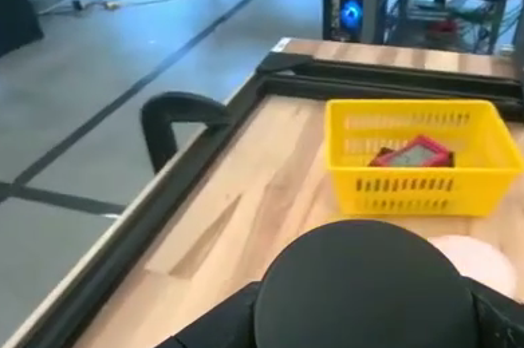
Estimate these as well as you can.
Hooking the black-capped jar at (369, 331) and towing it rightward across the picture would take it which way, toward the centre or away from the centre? Away from the centre.
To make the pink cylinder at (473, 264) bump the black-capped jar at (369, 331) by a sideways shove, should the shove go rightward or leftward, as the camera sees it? Leftward.
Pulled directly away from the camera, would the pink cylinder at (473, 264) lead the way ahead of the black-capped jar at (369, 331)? Yes.
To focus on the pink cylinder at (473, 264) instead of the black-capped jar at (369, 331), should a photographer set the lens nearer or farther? Farther.
